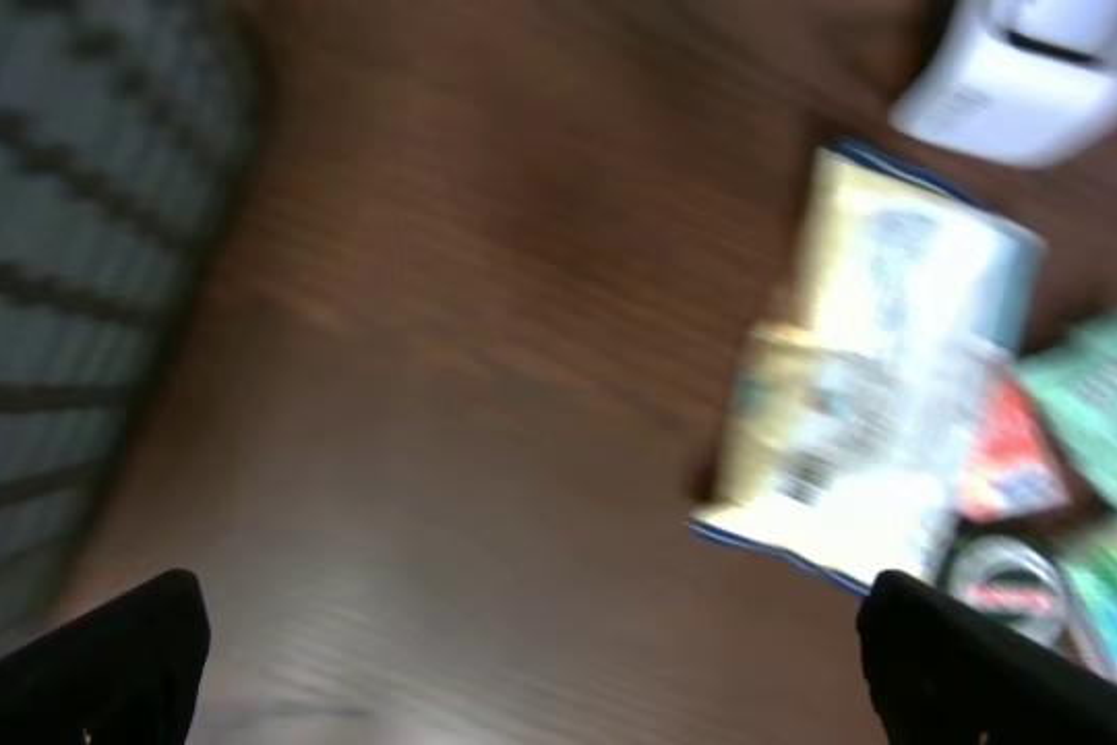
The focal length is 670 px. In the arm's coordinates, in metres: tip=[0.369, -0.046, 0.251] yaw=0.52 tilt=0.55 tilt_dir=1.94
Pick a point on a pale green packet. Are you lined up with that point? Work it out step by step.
Pale green packet: pixel (1099, 383)
Spot straight below the gripper: (481, 482)
Error right in the picture ≈ 0.312 m
Error up in the picture ≈ 0.054 m
Picture right, in the arm's axes = (cos(yaw), sin(yaw)) = (cos(0.52), sin(0.52)) = (0.868, 0.497)
Picture up, in the arm's axes = (-sin(yaw), cos(yaw)) = (-0.497, 0.868)
Move = error right × picture right + error up × picture up = 0.312 × (0.868, 0.497) + 0.054 × (-0.497, 0.868) = (0.244, 0.202) m
Target = tip + move = (0.369, -0.046) + (0.244, 0.202) = (0.613, 0.156) m
Distance to move = √(0.244² + 0.202²) = 0.317 m
Lined up (within 0.02 m)? 0.317 ≥ 0.02, so no
